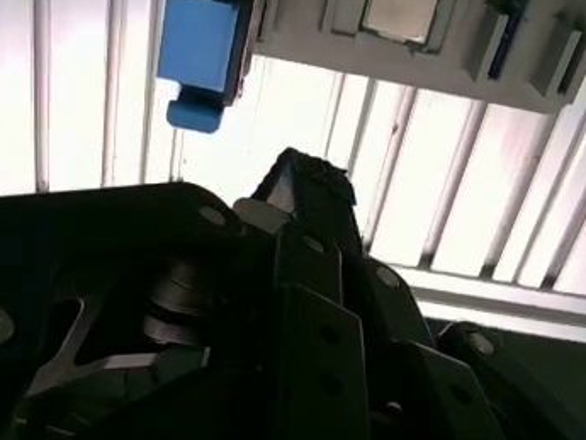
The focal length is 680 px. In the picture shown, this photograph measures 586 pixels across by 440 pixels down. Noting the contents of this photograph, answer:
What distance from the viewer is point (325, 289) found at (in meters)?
0.110

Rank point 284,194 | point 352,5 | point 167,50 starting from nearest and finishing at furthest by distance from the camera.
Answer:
point 284,194 < point 167,50 < point 352,5

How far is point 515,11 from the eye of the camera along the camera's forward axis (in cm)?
32.0

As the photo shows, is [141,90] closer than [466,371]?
No

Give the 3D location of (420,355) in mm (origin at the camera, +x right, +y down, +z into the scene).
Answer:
(19, 20, 101)

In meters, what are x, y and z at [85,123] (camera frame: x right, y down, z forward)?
(-0.119, -0.055, 0.383)

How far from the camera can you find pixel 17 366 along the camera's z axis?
2.71 inches

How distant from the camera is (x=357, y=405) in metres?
0.082

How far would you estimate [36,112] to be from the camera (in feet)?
1.250

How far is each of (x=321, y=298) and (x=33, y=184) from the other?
1.135ft

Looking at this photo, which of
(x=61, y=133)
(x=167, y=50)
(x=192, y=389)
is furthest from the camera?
(x=61, y=133)

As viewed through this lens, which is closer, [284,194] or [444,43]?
[284,194]

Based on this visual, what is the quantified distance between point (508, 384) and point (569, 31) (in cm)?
26.1

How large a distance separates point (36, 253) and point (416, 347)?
0.057m

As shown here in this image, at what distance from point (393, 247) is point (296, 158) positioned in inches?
10.57

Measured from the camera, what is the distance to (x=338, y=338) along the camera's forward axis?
0.307 feet

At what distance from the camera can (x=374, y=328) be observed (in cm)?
11.4

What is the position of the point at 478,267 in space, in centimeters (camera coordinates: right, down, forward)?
(11.6, 3.0, 42.8)

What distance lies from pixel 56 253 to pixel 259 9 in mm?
140

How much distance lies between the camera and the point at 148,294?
0.349 ft

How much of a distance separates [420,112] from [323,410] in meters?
0.318

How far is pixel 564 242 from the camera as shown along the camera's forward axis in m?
0.419

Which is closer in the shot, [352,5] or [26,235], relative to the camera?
[26,235]
